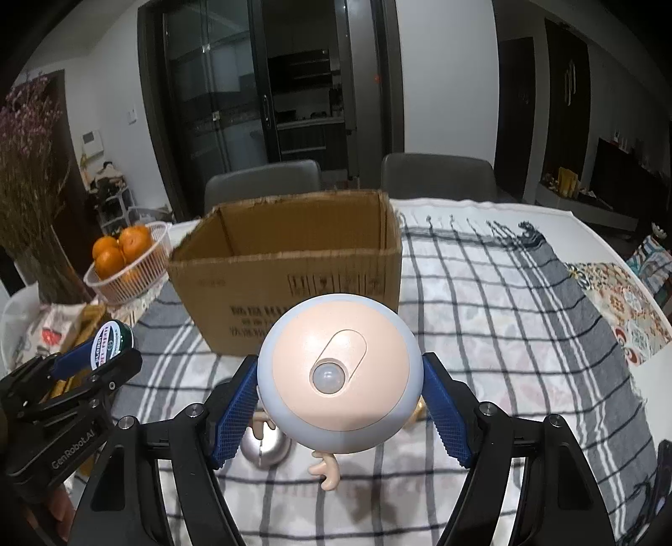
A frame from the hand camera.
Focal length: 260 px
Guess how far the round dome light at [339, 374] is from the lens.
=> 89 mm.
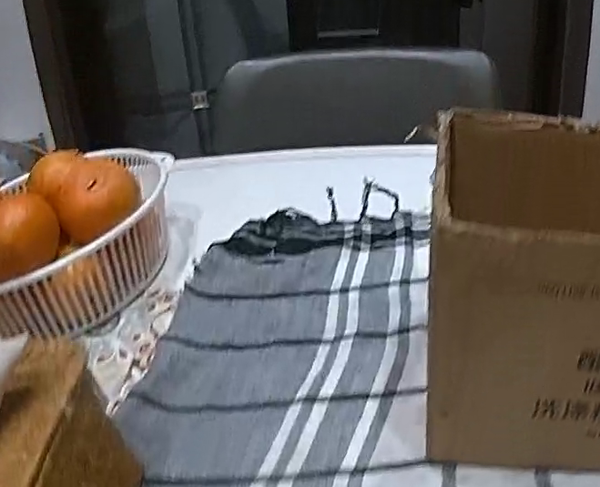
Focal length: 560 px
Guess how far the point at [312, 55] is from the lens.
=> 706 mm.
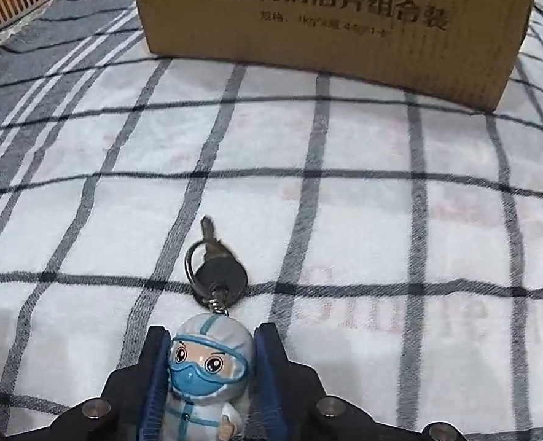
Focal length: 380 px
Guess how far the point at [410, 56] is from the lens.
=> 190 mm.
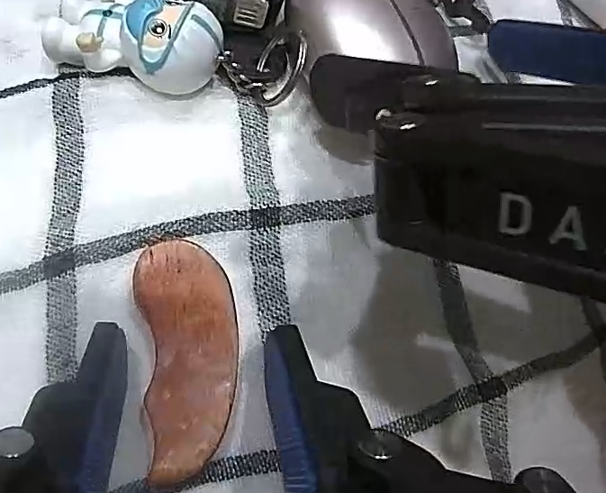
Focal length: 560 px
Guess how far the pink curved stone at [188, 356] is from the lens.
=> 118 mm.
